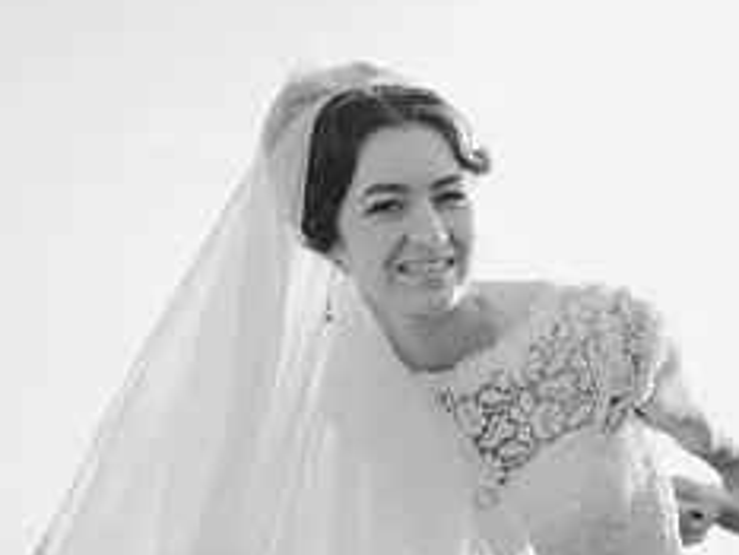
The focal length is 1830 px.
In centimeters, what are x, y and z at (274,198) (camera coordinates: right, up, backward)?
(-14, 12, -285)

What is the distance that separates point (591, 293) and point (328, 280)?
0.41m

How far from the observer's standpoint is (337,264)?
2.88 m

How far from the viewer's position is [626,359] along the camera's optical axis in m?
2.75

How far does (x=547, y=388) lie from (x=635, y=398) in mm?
138

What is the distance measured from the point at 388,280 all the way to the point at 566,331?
289mm

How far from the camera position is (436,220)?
2701 millimetres

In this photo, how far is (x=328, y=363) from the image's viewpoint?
9.34 feet

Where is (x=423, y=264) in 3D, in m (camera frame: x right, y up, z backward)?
(0.08, 0.02, -2.68)

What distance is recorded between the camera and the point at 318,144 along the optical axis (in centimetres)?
279

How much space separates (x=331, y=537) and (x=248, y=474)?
0.15 metres

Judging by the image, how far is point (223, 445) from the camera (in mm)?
2750

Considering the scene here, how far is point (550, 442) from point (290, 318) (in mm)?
446

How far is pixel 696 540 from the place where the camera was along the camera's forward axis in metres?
3.22

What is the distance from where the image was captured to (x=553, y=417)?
2.76m

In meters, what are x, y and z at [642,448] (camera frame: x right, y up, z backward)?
(0.43, -0.27, -2.84)

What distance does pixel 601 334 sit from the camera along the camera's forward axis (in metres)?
2.76

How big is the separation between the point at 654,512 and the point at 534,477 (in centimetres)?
20
